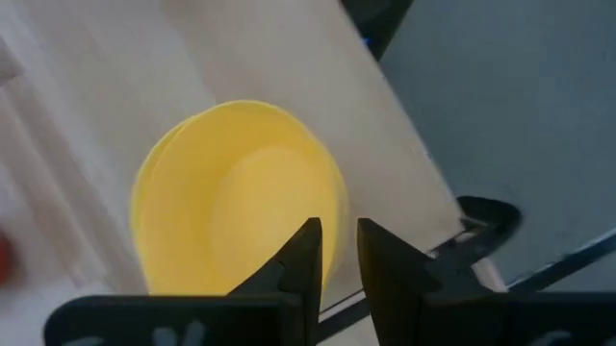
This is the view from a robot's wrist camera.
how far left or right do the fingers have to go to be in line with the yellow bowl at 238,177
5.6 cm to the left to line up with the yellow bowl at 238,177.
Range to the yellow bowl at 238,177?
About 20.0 cm from the camera.
